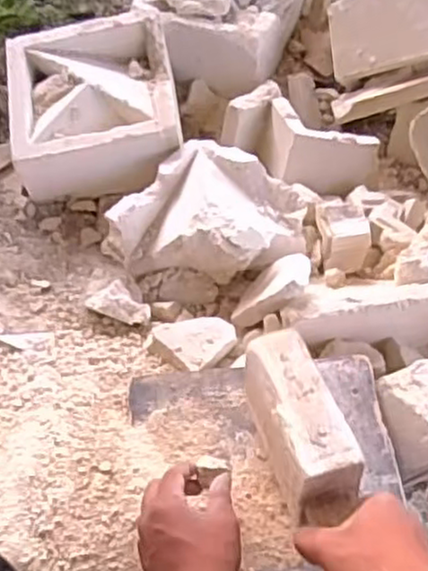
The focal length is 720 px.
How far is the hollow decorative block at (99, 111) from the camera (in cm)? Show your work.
Edge pixels: (94, 18), (93, 197)
True size: about 22.7 cm
Apparent size = sqrt((94 - 93)^2 + (197 - 18)^2) = 179 px
Distance from the camera = focal length * true size / apparent size = 720 * 22.7 / 179 = 91.3 cm
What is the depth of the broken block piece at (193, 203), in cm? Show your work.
Edge pixels: (105, 213), (306, 211)
True size: about 23.4 cm
Apparent size = sqrt((306 - 105)^2 + (213 - 211)^2) = 201 px
Distance from the camera = focal length * true size / apparent size = 720 * 23.4 / 201 = 83.8 cm
